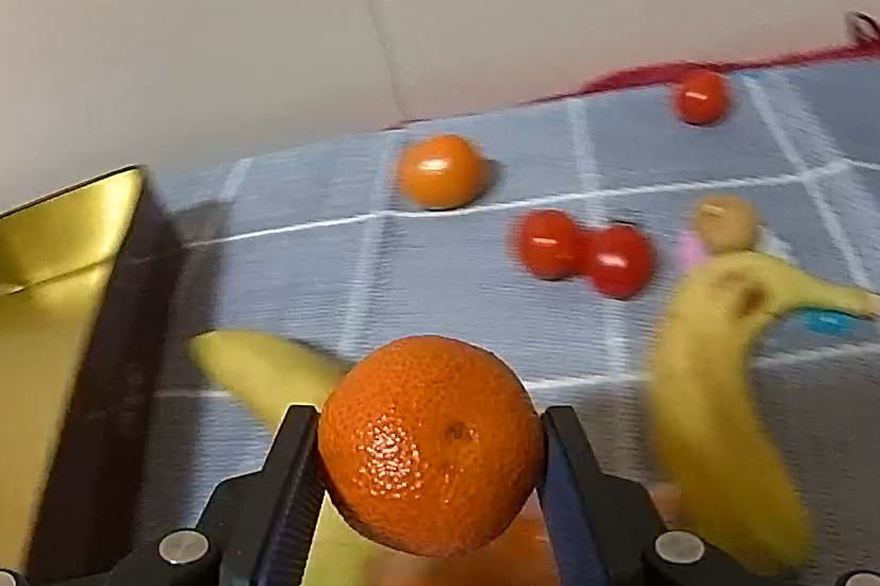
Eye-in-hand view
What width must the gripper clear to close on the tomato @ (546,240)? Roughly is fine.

About 0.03 meters, judging by the image.

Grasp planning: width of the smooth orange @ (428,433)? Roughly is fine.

I'd estimate 0.04 meters.

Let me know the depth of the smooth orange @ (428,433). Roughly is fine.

I'd say 0.10 meters.

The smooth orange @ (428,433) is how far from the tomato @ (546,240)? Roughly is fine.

Around 0.16 meters.

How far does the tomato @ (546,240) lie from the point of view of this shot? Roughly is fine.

Maybe 0.25 meters.

